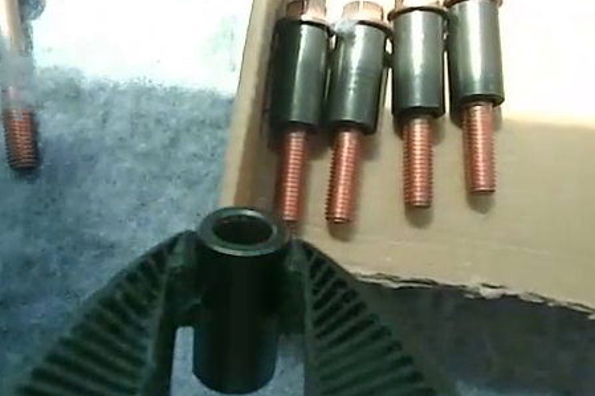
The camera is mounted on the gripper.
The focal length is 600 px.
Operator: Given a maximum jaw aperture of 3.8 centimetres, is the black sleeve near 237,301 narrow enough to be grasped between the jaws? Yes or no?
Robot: yes
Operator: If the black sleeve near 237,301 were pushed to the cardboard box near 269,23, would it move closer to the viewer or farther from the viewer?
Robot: farther
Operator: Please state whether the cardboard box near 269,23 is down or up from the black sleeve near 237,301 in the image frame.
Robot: up
